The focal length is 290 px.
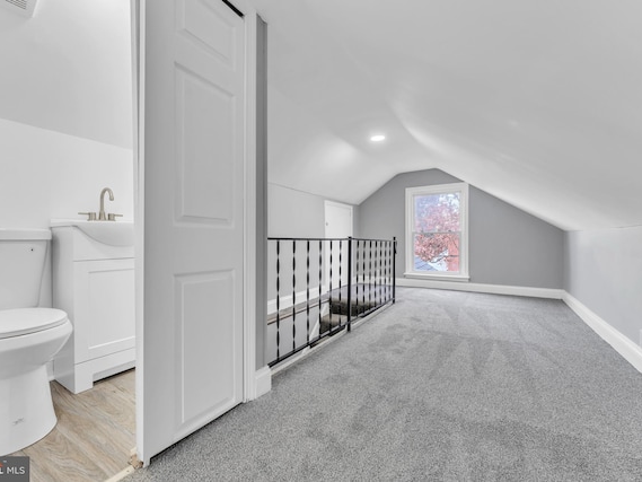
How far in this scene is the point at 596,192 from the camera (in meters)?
1.93

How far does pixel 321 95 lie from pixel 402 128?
124 cm

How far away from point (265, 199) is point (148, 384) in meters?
1.02

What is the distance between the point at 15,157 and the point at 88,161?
0.37 meters

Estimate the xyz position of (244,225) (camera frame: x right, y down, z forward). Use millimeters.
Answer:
(-407, -84, 1506)

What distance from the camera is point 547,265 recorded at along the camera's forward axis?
441 cm

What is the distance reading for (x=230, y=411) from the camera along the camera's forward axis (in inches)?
55.9

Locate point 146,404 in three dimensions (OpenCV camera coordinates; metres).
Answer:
(-0.66, 0.61, 1.06)

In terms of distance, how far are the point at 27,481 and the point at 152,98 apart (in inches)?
57.8

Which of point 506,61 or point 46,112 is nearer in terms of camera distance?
point 506,61

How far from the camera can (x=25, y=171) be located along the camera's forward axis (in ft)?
5.55

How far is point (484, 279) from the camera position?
15.7ft

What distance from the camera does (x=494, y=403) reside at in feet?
5.01

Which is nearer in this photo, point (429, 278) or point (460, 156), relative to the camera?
point (460, 156)

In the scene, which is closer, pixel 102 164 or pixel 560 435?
pixel 560 435

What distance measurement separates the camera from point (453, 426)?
52.7 inches

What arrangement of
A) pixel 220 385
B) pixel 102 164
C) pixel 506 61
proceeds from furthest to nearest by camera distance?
pixel 102 164 → pixel 220 385 → pixel 506 61

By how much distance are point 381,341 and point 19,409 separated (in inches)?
86.8

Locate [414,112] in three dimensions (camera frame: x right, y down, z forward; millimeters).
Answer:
(759, -1053, 2386)

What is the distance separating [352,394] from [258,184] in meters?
1.27

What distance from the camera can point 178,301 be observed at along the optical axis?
1186mm

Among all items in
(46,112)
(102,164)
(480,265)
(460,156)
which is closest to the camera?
(46,112)

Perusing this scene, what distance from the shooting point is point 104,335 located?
1.73m
